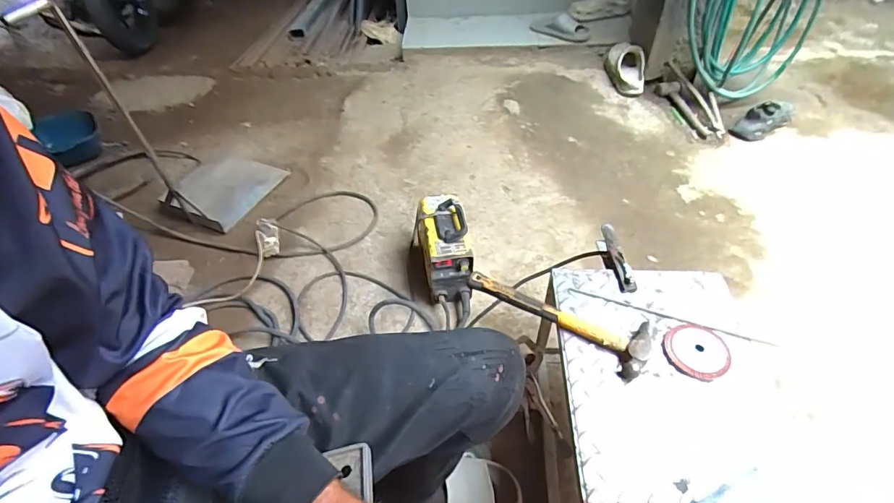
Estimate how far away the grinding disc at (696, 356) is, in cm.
72.1
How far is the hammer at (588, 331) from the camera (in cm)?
75.7
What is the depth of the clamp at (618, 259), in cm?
86.7
